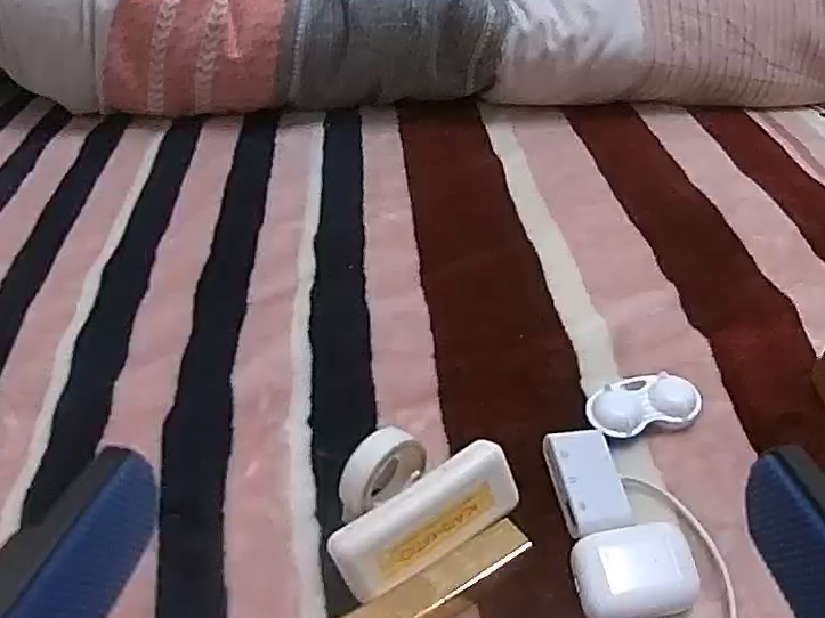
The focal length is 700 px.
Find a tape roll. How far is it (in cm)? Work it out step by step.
Pixel: (388, 461)
Edge pixels: (340, 493), (418, 441)
Size in pixels = sqrt((418 - 340)^2 + (493 - 441)^2) = 94 px
True size: about 3.9 cm
Depth = focal length * true size / size in pixels = 700 * 3.9 / 94 = 29.0 cm
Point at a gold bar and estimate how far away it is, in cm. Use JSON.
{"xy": [427, 600], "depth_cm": 24.9}
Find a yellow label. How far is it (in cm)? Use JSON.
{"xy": [477, 502], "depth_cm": 28.3}
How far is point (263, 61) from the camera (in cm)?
55.8
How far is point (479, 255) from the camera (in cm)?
44.3
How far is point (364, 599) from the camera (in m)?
0.255
